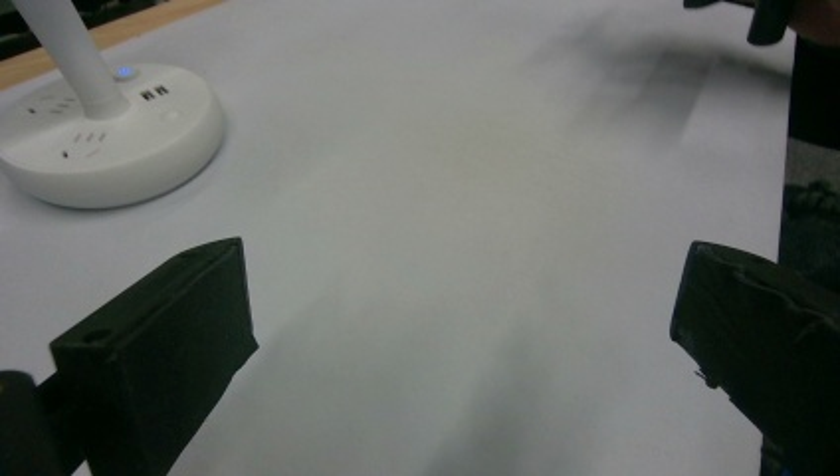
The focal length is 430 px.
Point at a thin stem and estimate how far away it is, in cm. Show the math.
Location: (70, 52)
Opposite edges: (56, 63), (91, 40)
Apparent size = √((91 - 56)² + (63 - 40)²) = 42 px
Real size ≈ 2.0 cm
Depth = focal length · real size / apparent size = 430 · 2.0 / 42 = 20.5 cm
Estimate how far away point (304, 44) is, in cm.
37.7
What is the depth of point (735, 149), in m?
0.29
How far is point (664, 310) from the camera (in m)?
0.21
